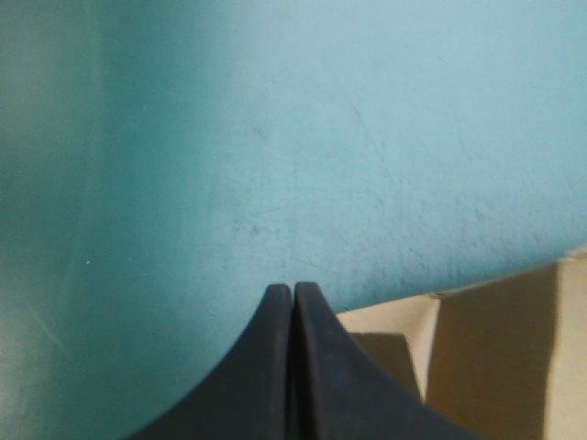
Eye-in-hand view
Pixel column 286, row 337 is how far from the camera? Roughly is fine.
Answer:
Roughly 9 centimetres from the viewpoint.
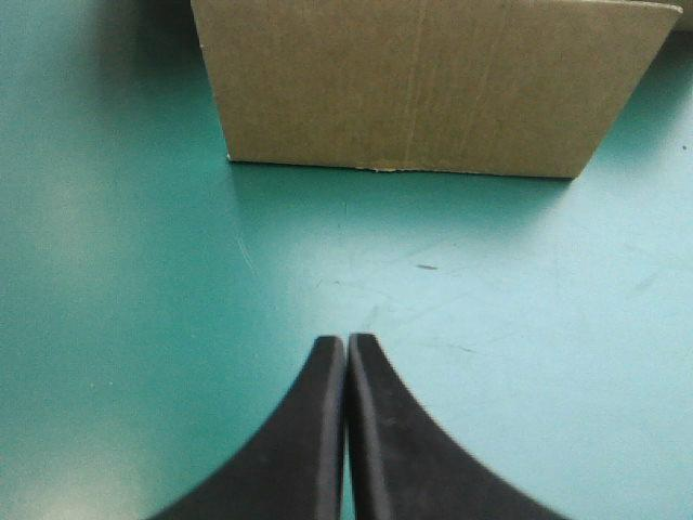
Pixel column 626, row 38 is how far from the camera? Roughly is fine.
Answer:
Roughly 19 centimetres from the viewpoint.
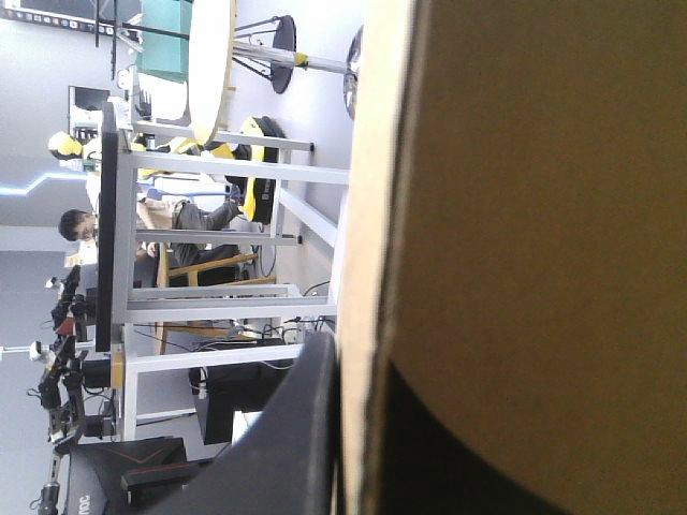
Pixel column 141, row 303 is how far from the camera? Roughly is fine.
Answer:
Roughly 196 centimetres from the viewpoint.
